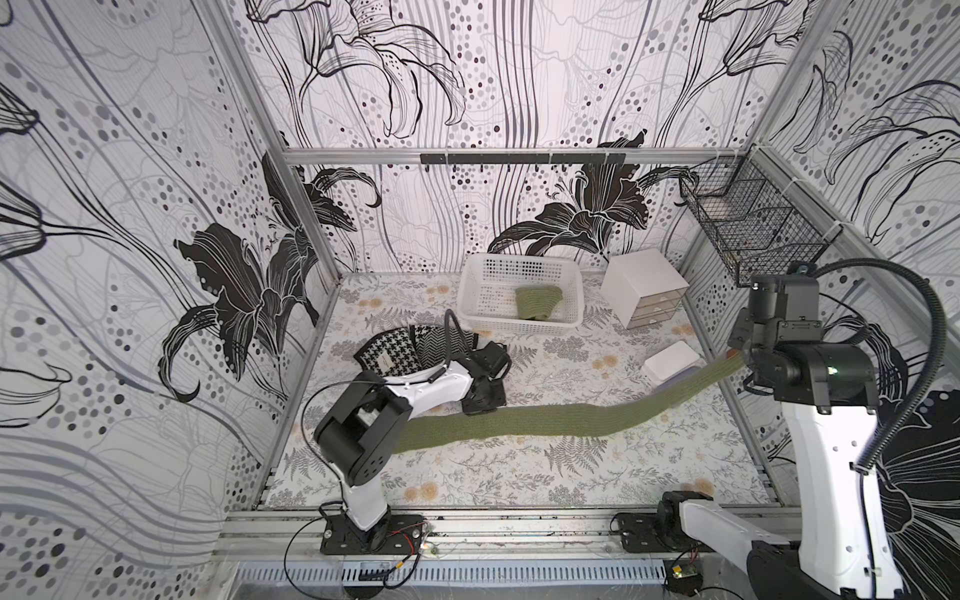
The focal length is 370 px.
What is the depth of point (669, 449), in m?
0.862
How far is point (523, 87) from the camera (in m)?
0.832
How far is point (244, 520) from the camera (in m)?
0.787
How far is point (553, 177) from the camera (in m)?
1.010
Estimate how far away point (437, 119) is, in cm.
88.2
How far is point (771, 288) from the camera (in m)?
0.445
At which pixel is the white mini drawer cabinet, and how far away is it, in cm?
(641, 287), 101.0 cm
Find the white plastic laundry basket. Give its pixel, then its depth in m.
(497, 292), 1.178 m
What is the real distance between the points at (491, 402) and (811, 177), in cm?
83.4
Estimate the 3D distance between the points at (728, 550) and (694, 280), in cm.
89.1
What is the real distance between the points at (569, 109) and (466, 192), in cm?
34.5
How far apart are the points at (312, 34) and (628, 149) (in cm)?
76.2
